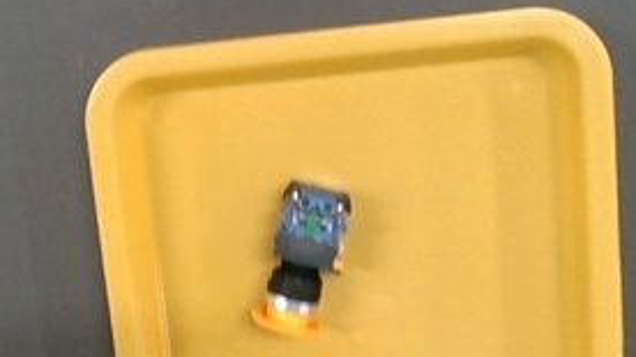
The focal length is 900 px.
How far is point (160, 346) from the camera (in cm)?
51.2
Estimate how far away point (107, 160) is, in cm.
48.1
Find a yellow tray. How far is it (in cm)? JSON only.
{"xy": [464, 130], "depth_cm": 47.3}
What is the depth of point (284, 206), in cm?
47.2
